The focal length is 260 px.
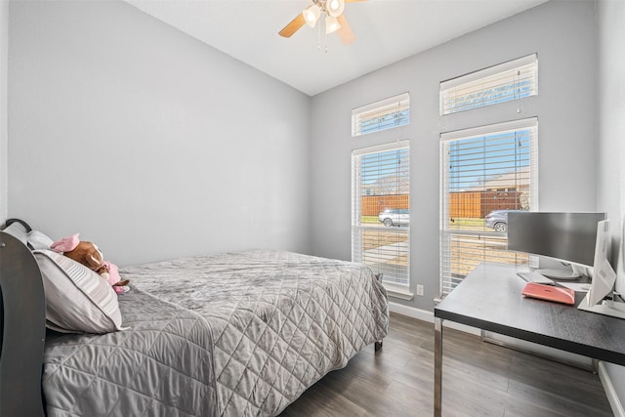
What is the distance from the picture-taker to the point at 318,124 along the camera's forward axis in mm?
3695

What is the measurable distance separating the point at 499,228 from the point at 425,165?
0.89m

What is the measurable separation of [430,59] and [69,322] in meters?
3.33

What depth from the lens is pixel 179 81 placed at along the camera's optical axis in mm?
2416

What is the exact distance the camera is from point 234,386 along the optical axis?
44.3 inches

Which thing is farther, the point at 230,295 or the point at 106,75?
the point at 106,75

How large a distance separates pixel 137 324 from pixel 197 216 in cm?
168

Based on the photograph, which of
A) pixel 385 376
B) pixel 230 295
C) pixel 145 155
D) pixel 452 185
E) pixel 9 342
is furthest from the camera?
pixel 452 185

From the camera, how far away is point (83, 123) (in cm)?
189

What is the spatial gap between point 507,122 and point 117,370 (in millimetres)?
3018

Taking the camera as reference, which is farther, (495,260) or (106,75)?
(495,260)

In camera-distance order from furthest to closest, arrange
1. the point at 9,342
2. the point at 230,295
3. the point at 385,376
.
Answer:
1. the point at 385,376
2. the point at 230,295
3. the point at 9,342

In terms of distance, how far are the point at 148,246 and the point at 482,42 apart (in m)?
3.51

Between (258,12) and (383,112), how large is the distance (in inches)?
66.3

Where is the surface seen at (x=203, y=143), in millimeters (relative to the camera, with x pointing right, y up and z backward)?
(-1097, 659, -2592)

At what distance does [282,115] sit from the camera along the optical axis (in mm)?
3402

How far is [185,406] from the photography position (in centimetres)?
95

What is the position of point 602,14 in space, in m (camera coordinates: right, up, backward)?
(1.93, 1.30, -1.72)

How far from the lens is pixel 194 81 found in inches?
99.5

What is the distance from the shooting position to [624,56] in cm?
129

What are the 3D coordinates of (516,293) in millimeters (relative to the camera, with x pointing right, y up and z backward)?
(1116, -466, -1410)

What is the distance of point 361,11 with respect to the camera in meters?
2.14

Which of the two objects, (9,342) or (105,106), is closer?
(9,342)
